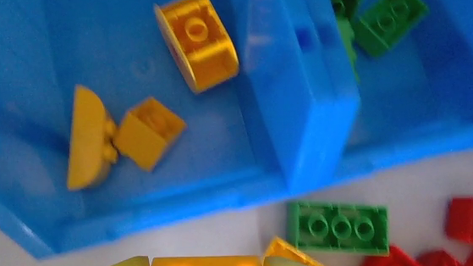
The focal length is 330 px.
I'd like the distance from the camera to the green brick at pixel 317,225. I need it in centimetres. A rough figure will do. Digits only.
22
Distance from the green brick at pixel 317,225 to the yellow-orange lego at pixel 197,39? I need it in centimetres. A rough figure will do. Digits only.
15
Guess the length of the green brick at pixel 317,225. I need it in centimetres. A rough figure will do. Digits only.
7
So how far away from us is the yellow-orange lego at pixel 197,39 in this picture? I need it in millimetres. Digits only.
207
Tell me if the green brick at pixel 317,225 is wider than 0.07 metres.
no
